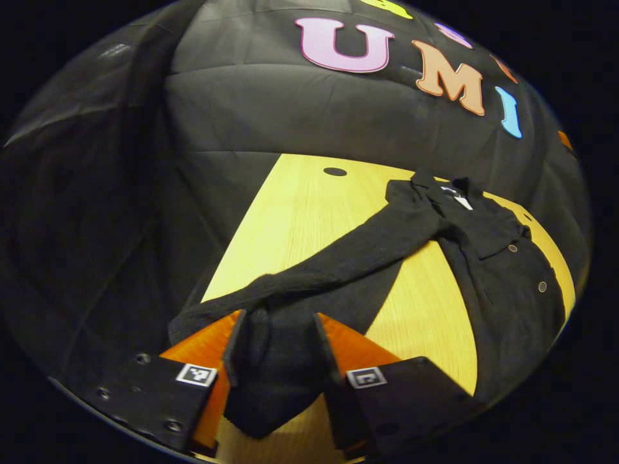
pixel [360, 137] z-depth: 541 millimetres
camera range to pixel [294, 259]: 216 millimetres
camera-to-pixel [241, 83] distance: 416 millimetres
